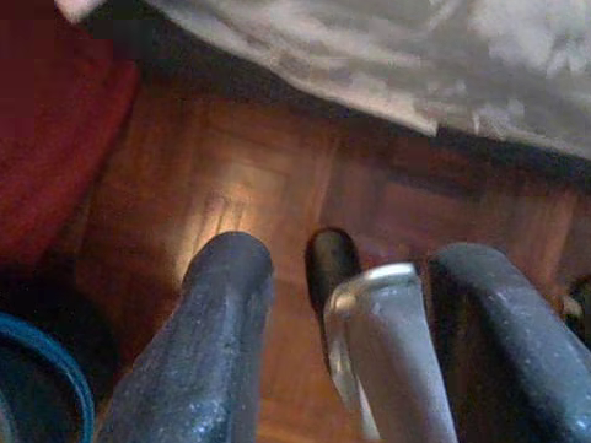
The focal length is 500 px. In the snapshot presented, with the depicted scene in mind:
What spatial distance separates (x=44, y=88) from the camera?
0.480 meters

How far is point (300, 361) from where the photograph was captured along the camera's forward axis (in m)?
0.648

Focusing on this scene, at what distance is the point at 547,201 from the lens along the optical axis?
0.620 meters

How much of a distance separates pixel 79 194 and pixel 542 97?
1.665 ft

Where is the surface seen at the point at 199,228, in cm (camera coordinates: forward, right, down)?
(64.3, -12.6, 1.0)

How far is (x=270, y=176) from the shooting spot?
635mm

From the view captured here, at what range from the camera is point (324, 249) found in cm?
60.9

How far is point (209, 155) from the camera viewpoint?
0.635 meters

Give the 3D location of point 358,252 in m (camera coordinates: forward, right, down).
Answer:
(0.637, 0.080, 0.040)

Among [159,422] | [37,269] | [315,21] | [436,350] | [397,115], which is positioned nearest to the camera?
[159,422]

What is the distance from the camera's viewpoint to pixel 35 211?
1.779 ft

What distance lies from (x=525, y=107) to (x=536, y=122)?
2.8cm

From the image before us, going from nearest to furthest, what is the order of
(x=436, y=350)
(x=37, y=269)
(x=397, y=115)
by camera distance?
(x=436, y=350), (x=397, y=115), (x=37, y=269)

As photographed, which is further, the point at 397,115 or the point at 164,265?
the point at 164,265

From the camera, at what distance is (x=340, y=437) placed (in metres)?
0.649

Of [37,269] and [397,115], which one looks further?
[37,269]

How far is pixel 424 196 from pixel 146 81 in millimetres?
379

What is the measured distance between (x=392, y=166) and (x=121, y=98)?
0.338m

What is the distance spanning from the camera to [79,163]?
571mm

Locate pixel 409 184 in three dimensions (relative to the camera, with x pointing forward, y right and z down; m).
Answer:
(0.626, 0.144, -0.047)

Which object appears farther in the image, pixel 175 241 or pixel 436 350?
pixel 175 241

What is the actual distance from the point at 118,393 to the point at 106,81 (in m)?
0.555

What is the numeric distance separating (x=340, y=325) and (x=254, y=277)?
24.5 cm
